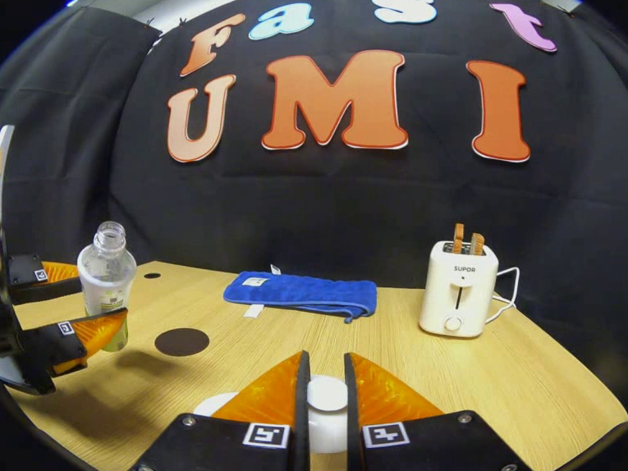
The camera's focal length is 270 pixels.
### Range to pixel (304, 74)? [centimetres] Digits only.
56.8

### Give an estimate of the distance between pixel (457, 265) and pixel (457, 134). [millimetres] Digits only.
340

